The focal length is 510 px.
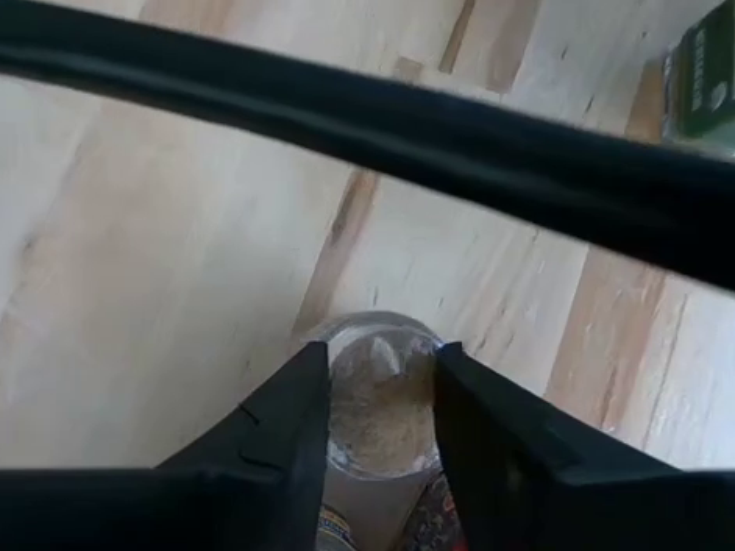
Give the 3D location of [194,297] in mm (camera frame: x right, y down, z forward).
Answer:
(-58, 7, 164)

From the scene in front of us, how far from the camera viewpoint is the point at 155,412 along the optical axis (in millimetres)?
159

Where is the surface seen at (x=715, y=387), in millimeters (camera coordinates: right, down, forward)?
(121, 39, 182)

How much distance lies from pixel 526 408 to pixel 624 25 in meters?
0.18

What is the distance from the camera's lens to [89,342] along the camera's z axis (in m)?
0.16

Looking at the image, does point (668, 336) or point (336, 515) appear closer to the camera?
point (336, 515)

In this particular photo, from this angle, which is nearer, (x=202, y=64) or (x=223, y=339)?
(x=202, y=64)

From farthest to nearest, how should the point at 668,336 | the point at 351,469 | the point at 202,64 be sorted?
the point at 668,336 → the point at 351,469 → the point at 202,64

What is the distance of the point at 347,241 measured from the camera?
0.566ft

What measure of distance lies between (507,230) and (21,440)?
17.6cm

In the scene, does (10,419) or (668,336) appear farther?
(668,336)

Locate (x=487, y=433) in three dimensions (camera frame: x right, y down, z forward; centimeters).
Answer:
(1.7, 2.3, 7.4)

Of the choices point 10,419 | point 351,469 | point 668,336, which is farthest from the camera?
point 668,336

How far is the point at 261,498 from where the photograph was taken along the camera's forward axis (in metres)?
0.05

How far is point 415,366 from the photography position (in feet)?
0.35

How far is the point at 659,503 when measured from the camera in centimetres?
4.2

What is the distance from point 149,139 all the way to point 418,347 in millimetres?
122

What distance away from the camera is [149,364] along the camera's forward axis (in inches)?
6.30

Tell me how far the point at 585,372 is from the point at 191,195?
0.15 m

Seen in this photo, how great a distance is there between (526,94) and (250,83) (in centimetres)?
15.8

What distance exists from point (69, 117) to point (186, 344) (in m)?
0.09

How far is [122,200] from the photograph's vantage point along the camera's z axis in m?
0.17

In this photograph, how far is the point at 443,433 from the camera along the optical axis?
94 millimetres
